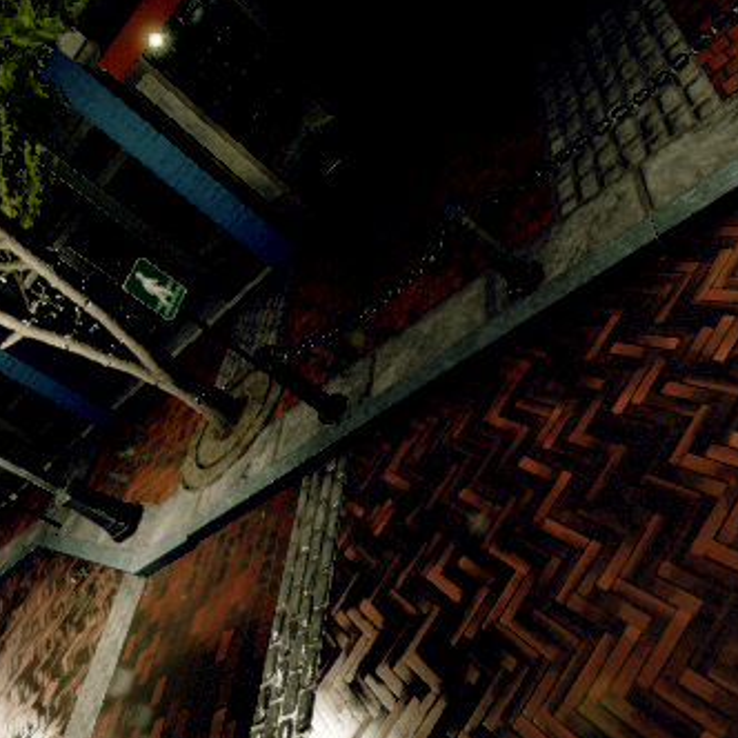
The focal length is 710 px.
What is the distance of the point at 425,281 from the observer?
20.8 ft

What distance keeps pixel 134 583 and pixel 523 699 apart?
551 cm

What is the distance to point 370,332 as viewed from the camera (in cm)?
658

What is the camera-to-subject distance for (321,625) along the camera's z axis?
15.4 feet

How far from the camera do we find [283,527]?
5.88m

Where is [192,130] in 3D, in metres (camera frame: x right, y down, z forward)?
(-2.17, -2.93, 9.27)

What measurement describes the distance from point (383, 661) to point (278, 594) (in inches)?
58.2

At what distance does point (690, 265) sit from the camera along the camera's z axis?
4090 millimetres

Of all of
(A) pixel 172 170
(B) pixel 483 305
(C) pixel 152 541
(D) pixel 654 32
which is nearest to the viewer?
(B) pixel 483 305

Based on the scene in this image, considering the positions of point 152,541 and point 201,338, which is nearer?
point 152,541

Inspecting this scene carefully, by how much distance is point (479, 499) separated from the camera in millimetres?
4267

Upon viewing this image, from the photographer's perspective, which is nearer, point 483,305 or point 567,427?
point 567,427

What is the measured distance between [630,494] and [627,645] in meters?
0.77

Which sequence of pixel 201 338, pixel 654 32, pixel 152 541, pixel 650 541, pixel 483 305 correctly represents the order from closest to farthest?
1. pixel 650 541
2. pixel 483 305
3. pixel 654 32
4. pixel 152 541
5. pixel 201 338

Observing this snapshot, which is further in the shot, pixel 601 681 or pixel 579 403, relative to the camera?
pixel 579 403

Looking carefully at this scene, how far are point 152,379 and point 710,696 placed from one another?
6.08 meters

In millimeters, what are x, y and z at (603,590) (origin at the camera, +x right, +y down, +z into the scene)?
(1111, 1051, 3219)

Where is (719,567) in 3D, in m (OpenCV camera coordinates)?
(1.48, 0.85, 2.86)

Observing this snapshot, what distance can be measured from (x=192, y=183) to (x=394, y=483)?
19.1ft

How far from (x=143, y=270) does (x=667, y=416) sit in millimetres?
3608

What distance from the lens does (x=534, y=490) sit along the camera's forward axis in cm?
396

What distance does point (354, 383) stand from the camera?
20.2 feet

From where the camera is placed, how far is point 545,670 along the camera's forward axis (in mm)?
3197
